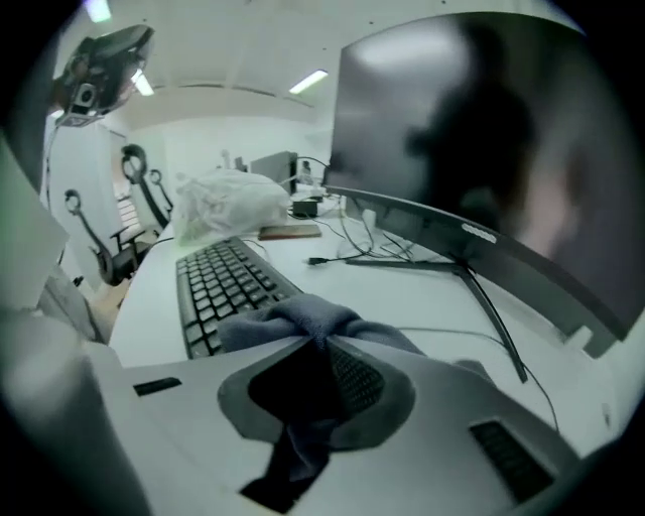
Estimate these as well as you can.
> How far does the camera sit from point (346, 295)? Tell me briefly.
19.8 cm from the camera.
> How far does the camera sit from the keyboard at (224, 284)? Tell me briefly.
16.9 cm from the camera.
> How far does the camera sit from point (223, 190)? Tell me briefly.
30.6 cm from the camera.
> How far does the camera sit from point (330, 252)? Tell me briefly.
29.5 cm from the camera.
